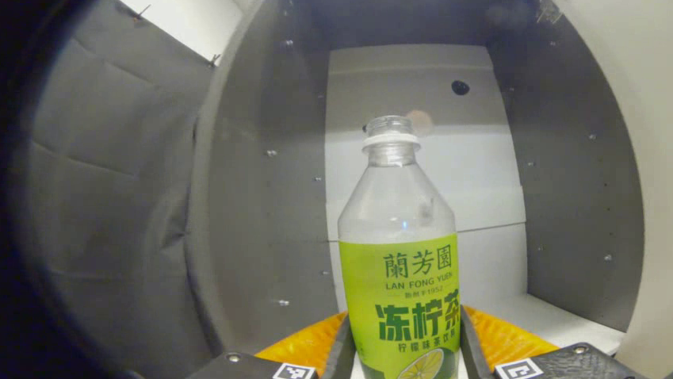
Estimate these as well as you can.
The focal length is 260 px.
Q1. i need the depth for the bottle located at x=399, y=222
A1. Estimated at 89 millimeters.

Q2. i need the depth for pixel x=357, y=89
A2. Estimated at 241 millimeters.

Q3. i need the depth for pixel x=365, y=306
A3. Estimated at 92 millimeters.

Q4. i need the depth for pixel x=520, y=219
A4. Estimated at 182 millimeters.

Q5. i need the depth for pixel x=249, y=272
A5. Estimated at 108 millimeters.

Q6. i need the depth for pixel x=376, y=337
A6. Estimated at 88 millimeters.

